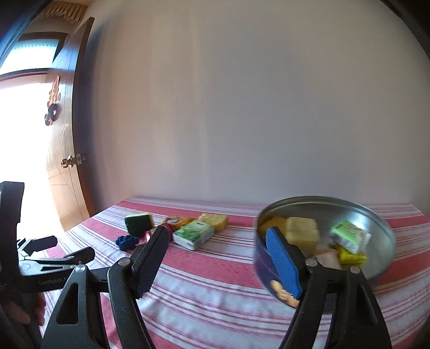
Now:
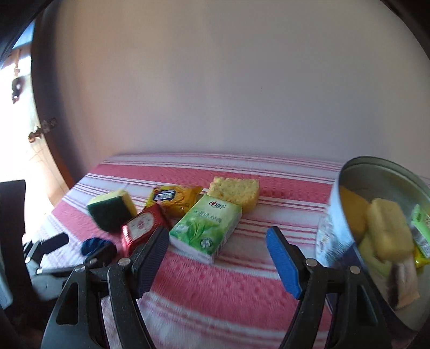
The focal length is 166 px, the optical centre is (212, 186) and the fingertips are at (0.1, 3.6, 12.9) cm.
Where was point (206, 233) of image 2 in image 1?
[192, 233]
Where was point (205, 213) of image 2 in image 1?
[193, 226]
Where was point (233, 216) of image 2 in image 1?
[209, 229]
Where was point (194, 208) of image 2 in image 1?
[188, 225]
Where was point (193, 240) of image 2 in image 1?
[184, 235]
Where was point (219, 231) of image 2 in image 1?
[199, 234]
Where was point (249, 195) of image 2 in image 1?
[220, 221]
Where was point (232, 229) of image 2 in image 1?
[207, 237]
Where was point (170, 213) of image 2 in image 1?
[175, 229]
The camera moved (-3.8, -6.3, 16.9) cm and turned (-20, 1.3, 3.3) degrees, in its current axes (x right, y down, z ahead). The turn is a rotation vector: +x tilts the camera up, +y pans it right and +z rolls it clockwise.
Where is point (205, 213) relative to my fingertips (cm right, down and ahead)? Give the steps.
Same point in image 1: (193, 226)
Lens distortion: too large to triangulate
Depth: about 18.1 cm
Right of the camera = (x - centre x) * depth / focal length = (205 - 212) * 18.1 / 166 = -0.8 cm
Down from the camera = (y - centre y) * depth / focal length = (213 - 186) * 18.1 / 166 = 2.9 cm
From the fingertips = (right, down, depth) - fingertips = (-0.8, 2.9, 18.1) - (0.1, 3.6, 12.9) = (-0.9, -0.7, 5.2) cm
Would the fingertips close on that exact spot? no
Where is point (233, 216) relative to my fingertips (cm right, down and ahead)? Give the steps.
Same point in image 1: (209, 229)
Lens distortion: small
Without the rotation = (209, 229) rotated by (20, -1.3, -3.3) degrees = (206, 170)
Parallax in y = 170 - 216 = -46 px
Pixels from centre = 170 - 186 = -16 px
Depth = (focal length * move down - pixels from centre * move ahead) / parallax = (166 * (-6.3) - (-16) * 16.9) / (-46) = (-1045.8 - (-270.4)) / (-46) = -775.4 / (-46) = 16.9 cm
Right of the camera: about 2.3 cm
Down from the camera: about 3.2 cm
From the fingertips = (right, down, depth) - fingertips = (2.3, 3.2, 16.9) - (0.1, 3.6, 12.9) = (2.2, -0.4, 4.0) cm
Would the fingertips close on that exact spot? no
